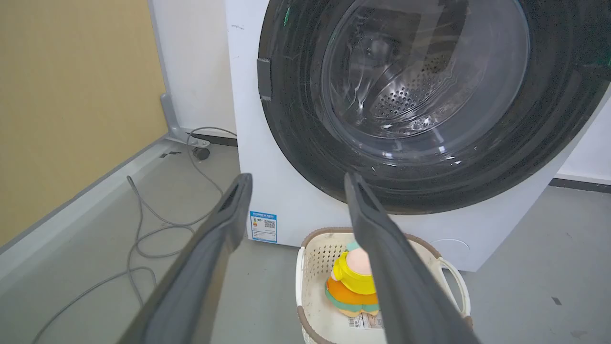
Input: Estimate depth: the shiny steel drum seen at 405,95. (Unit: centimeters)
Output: 42.2 cm
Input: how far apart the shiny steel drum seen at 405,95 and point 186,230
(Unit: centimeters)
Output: 66.5 cm
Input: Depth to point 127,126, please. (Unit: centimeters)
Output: 80.4 cm
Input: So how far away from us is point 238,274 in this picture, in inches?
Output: 22.7 in
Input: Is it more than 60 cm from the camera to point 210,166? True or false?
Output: true
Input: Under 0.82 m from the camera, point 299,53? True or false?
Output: true
